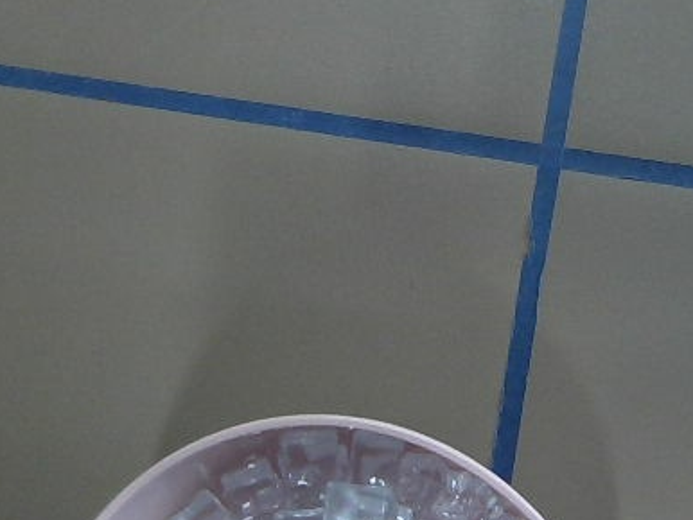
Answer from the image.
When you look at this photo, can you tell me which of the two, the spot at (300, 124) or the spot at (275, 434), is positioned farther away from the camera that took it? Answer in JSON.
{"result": "spot at (300, 124)"}
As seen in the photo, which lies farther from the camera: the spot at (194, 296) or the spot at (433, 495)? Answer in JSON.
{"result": "spot at (194, 296)"}
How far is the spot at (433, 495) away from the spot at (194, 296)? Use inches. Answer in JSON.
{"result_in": 5.7}
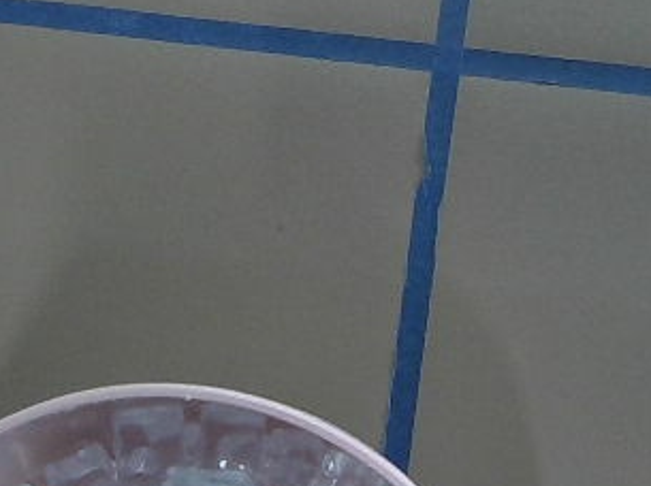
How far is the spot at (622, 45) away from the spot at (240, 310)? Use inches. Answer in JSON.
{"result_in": 6.6}
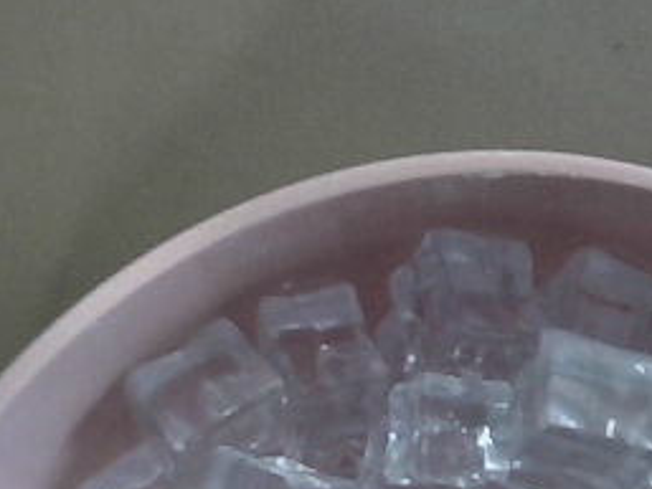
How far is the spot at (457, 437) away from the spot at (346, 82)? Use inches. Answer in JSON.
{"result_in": 3.9}
